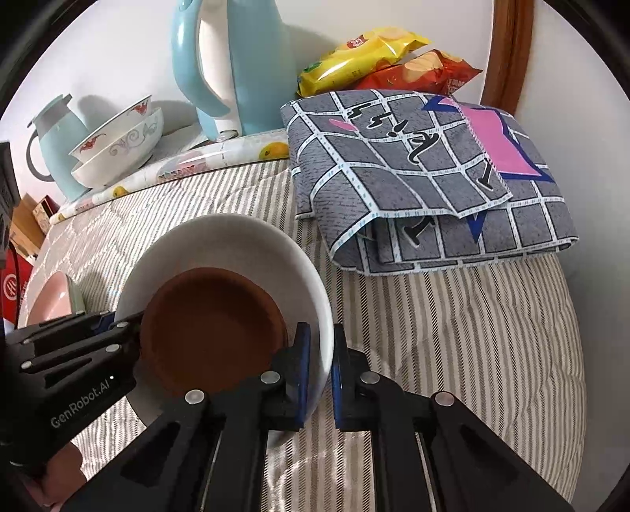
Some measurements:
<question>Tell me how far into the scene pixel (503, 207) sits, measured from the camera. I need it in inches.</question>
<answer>6.4 in</answer>
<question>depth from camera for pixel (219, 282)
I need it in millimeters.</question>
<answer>112 mm</answer>
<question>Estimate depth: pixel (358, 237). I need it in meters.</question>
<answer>0.172 m</answer>
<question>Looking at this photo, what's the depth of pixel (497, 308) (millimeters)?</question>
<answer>147 mm</answer>
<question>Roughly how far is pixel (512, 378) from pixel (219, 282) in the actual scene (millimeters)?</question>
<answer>201 mm</answer>
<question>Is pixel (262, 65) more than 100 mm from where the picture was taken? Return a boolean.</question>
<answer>True</answer>
